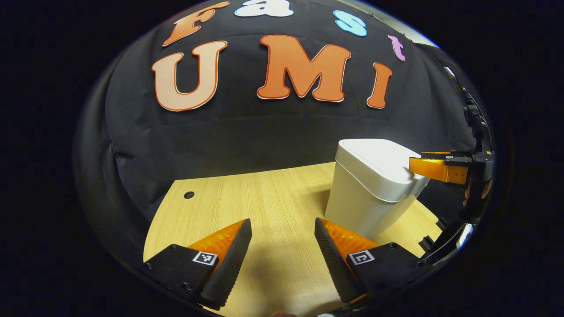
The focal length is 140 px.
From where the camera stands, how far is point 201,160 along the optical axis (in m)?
0.55

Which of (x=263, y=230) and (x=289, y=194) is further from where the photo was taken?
(x=289, y=194)

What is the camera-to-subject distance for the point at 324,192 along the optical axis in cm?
58.0

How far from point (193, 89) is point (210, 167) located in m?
0.39

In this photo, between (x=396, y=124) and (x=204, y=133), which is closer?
(x=204, y=133)

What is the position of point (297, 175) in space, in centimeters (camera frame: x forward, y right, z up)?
(69.4, 7.9, -7.9)

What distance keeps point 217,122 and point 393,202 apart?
587 millimetres

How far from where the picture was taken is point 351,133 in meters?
0.69

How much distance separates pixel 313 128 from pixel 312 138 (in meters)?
0.06

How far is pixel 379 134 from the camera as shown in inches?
30.40

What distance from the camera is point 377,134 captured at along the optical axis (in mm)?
767

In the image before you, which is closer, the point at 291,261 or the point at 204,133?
the point at 291,261

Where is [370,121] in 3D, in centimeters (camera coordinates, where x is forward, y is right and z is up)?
(68.5, 52.2, 26.3)

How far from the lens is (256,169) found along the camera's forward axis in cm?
66.1

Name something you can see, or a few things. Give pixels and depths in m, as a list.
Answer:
- tabletop (272, 193): 0.567 m
- white garbage bin (370, 193): 0.214 m

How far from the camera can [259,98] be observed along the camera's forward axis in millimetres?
474

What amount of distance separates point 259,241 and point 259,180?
336 mm

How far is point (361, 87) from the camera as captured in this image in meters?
0.54
